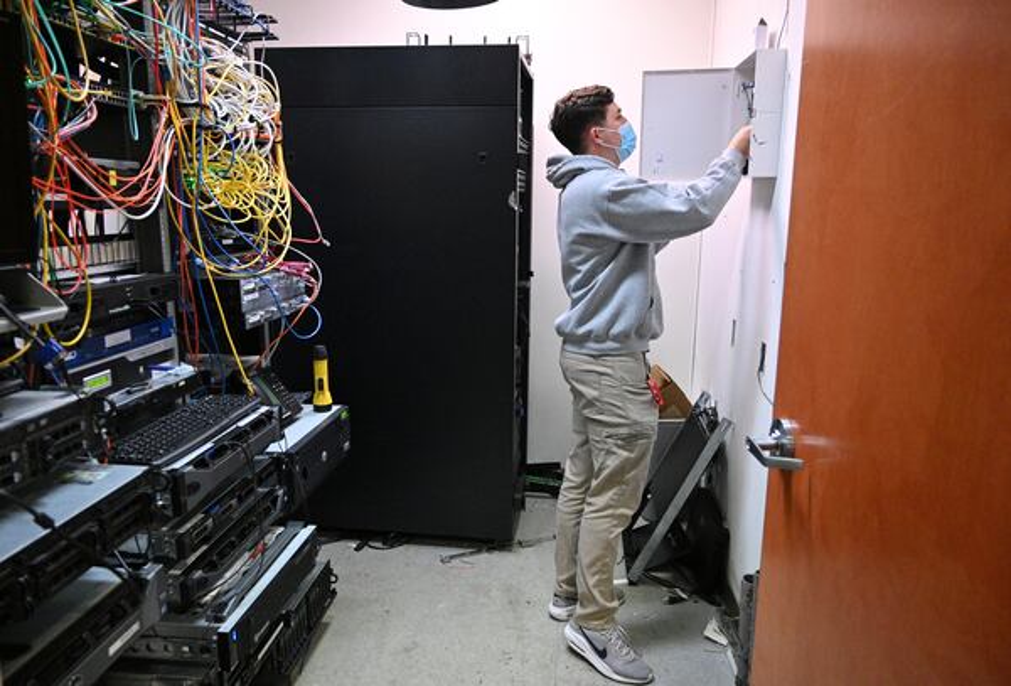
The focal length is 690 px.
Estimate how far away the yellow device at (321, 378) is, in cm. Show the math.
Opposite edges: (323, 345), (322, 411)
Physical size ≈ 20.6 cm
Size in pixels = √((323 − 322)² + (411 − 345)²) = 66 px
Distance = focal length × physical size ÷ size in pixels = 690 × 20.6 ÷ 66 = 215.4 cm
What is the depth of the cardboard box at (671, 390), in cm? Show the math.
Opposite edges: (657, 364), (674, 419)
Physical size ≈ 23.8 cm
Size in pixels = √((674 − 657)² + (419 − 364)²) = 58 px
Distance = focal length × physical size ÷ size in pixels = 690 × 23.8 ÷ 58 = 283.1 cm
